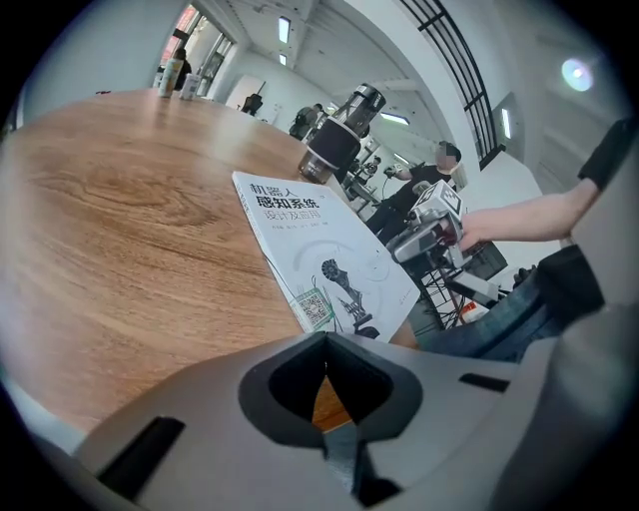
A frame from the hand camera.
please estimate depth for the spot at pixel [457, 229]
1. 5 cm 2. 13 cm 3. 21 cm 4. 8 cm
3. 21 cm
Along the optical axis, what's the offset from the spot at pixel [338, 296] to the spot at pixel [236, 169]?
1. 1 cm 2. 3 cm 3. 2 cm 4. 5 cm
4. 5 cm
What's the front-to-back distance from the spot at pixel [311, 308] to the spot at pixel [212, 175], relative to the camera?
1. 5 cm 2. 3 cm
2. 3 cm
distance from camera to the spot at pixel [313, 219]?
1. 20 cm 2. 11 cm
1. 20 cm
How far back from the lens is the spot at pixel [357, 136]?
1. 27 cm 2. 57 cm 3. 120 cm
1. 27 cm
